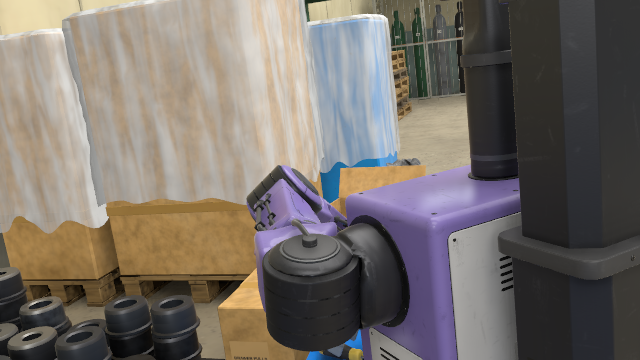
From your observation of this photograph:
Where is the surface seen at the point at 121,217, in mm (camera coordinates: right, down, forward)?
(-891, 168, 2738)

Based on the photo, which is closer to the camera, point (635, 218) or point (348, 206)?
point (635, 218)

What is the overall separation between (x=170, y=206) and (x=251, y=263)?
433 millimetres

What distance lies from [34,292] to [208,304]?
932mm

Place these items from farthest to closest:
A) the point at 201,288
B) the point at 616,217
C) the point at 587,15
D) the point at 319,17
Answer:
the point at 319,17
the point at 201,288
the point at 616,217
the point at 587,15

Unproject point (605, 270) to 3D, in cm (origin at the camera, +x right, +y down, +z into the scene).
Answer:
(22.5, 7.1, 48.0)

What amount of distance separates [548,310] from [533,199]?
0.10 meters

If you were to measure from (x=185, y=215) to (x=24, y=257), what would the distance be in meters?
0.89

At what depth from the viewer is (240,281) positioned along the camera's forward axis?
9.619 feet

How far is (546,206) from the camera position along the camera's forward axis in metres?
0.52

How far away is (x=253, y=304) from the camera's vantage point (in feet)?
5.25

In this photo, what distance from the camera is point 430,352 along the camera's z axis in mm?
606

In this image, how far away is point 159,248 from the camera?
2.72 meters

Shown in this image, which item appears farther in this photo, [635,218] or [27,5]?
[27,5]

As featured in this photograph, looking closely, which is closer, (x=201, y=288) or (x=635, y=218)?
(x=635, y=218)

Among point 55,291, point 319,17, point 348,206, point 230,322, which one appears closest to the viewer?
point 348,206

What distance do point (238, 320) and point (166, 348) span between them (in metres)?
0.20

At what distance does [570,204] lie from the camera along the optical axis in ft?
1.64

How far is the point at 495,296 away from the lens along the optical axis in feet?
1.99

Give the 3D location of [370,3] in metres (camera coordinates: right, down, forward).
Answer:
(0.901, -3.150, 10.887)

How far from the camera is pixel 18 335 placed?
57.70 inches

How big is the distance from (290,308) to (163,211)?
2.17 metres

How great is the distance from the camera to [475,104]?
677 millimetres
